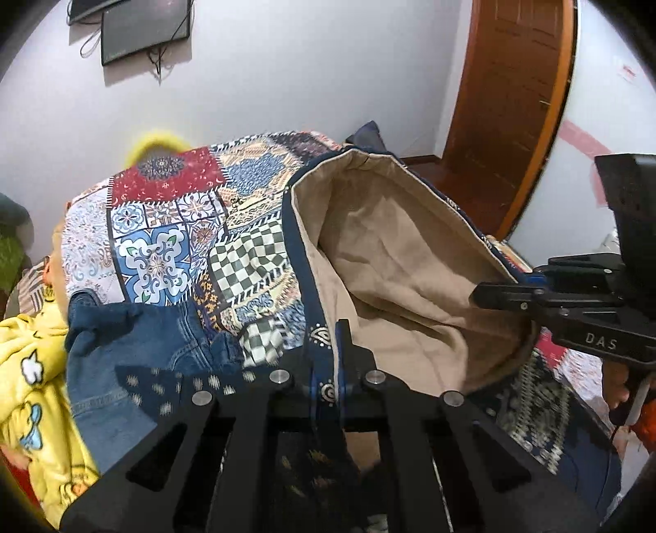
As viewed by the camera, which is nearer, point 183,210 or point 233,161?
point 183,210

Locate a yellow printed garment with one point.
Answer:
(29, 361)

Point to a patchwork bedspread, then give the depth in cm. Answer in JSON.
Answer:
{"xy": [172, 230], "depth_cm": 34.1}

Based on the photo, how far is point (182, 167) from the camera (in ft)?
1.385

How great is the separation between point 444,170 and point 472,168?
29.1 centimetres

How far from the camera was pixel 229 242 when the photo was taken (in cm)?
33.9

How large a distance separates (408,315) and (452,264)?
0.189 ft

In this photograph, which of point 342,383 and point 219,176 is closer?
point 342,383

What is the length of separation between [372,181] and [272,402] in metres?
0.124

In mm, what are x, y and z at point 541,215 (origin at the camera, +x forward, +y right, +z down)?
(871, 1022, -236)

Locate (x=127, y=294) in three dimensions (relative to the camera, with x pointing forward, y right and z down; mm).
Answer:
(277, -293, 42)

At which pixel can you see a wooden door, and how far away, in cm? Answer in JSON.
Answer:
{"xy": [513, 103], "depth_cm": 107.6}

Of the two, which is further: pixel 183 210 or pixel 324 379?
pixel 183 210

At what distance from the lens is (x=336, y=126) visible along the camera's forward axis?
1.294 meters

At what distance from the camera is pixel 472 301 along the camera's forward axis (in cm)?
14.5

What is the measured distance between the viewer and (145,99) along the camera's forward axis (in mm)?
665

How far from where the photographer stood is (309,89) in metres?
1.055

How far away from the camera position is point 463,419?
2.08 inches

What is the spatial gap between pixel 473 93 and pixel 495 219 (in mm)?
986

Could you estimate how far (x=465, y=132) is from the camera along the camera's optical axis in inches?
60.90
